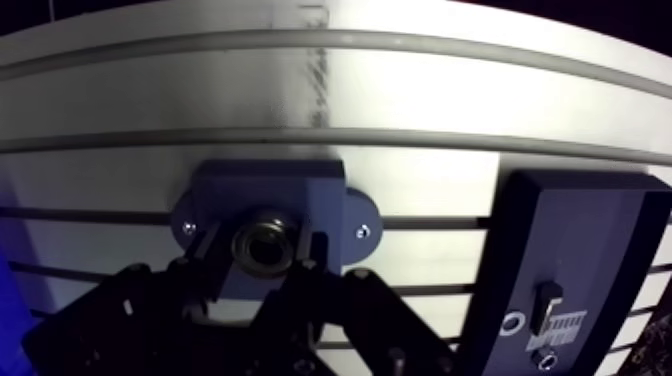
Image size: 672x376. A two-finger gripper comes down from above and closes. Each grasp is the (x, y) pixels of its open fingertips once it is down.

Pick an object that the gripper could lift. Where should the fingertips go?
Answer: [[520, 313], [559, 305]]

